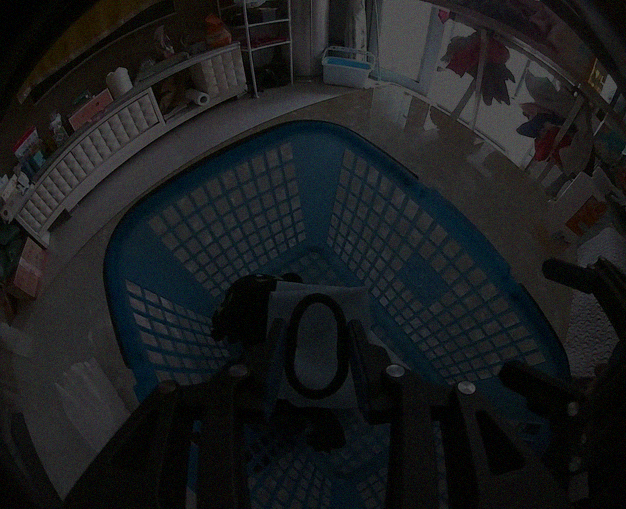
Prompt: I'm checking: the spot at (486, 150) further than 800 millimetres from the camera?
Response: no

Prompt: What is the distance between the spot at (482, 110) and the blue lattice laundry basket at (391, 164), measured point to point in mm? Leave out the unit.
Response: 1702

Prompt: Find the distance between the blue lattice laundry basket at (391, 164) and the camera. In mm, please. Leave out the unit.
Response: 125

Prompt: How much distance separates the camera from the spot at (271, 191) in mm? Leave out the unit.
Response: 171

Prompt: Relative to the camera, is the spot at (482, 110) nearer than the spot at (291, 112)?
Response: no

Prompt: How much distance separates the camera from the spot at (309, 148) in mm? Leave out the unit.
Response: 155

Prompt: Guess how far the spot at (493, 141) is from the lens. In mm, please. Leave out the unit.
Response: 1133

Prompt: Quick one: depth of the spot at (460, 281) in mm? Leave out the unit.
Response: 120

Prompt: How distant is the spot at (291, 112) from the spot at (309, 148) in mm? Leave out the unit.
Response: 297

